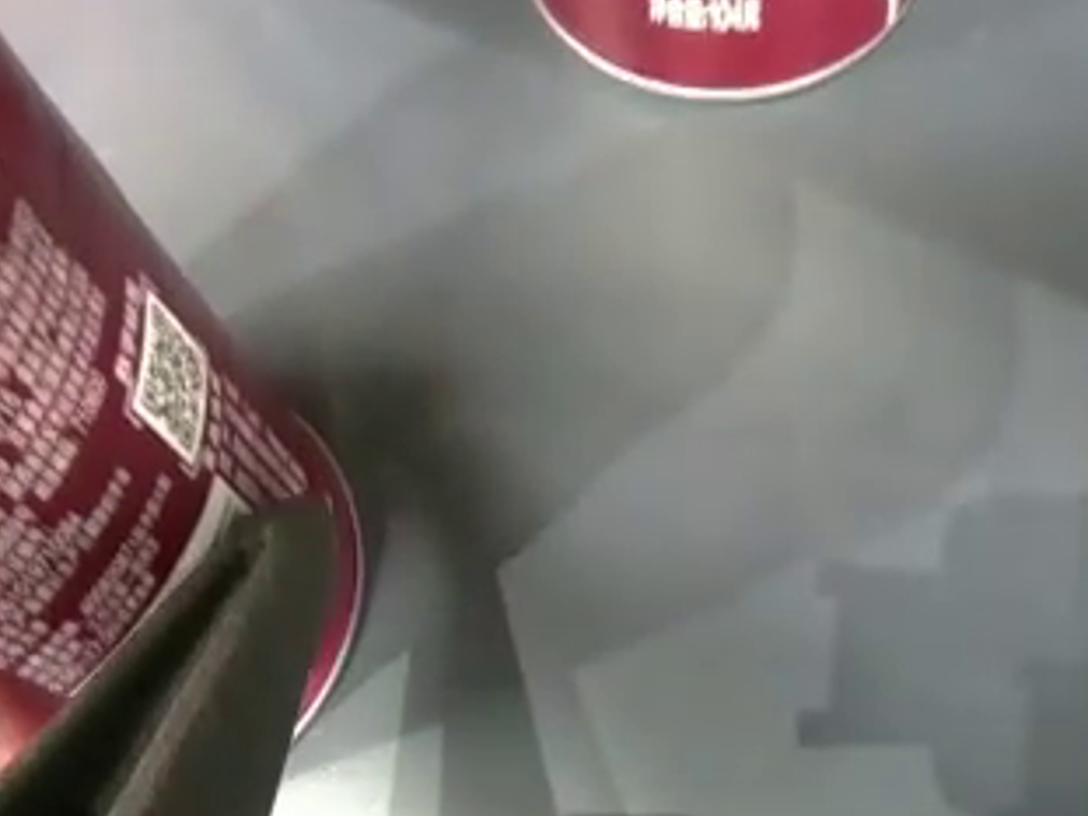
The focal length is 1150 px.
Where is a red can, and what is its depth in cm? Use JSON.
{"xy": [697, 15], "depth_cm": 16.3}
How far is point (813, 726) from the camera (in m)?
0.149
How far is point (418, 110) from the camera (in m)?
0.181
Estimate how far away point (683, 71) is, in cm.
17.4
